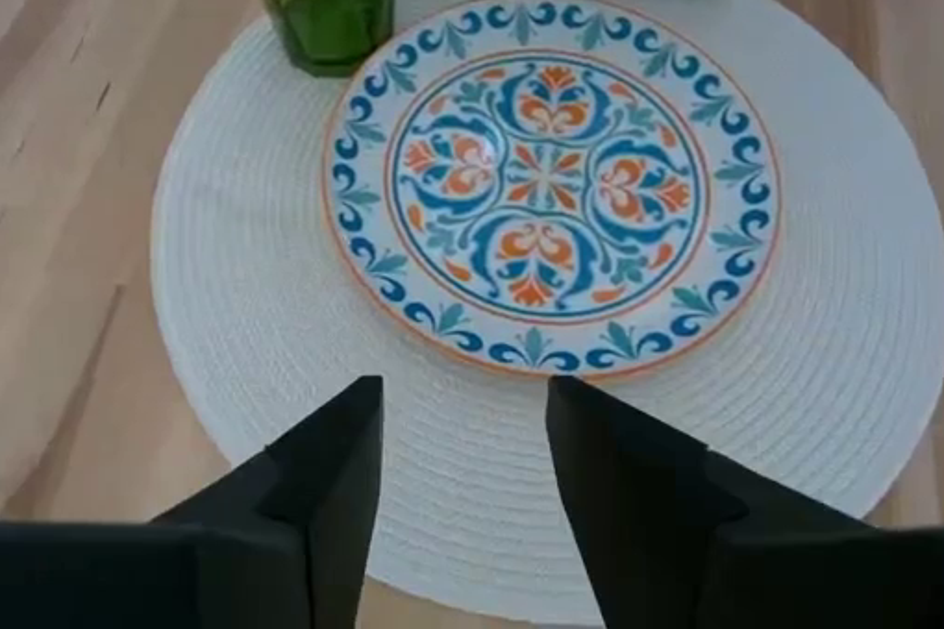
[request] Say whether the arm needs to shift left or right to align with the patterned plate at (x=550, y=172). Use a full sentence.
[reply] In the photo, the patterned plate at (x=550, y=172) is found to the right of the gripper.
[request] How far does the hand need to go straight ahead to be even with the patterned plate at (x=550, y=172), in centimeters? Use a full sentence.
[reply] To be level with the patterned plate at (x=550, y=172), the gripper must still advance 19.4 cm.
